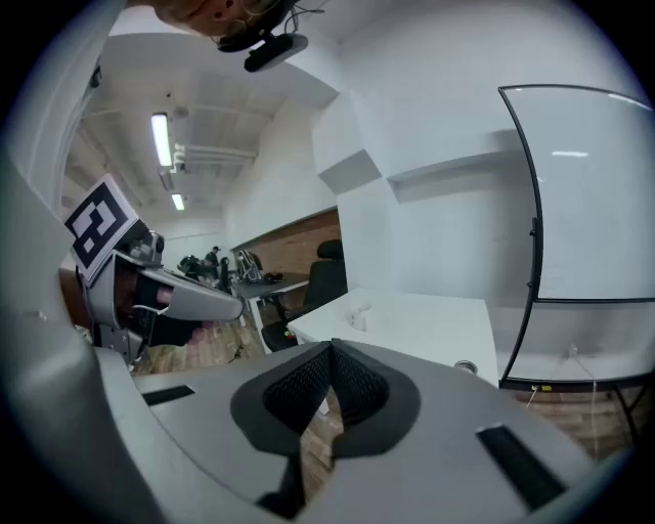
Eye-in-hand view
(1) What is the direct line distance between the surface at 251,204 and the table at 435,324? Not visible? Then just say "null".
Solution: 3107 mm.
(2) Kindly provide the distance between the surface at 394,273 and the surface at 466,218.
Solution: 528 mm.
